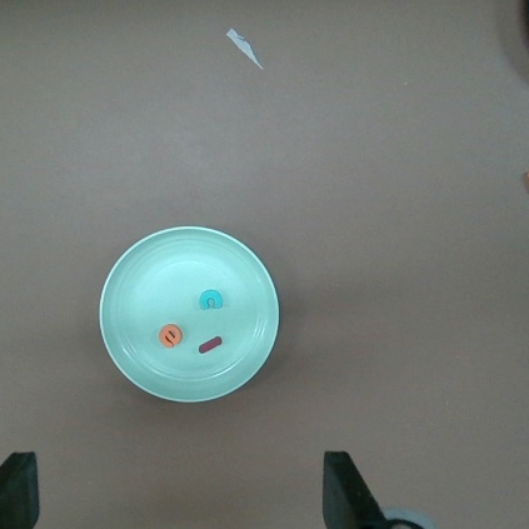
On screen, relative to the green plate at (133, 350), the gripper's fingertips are lower.
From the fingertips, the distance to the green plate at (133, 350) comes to 393mm.
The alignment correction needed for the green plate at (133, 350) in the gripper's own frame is 80mm left and 52mm down.
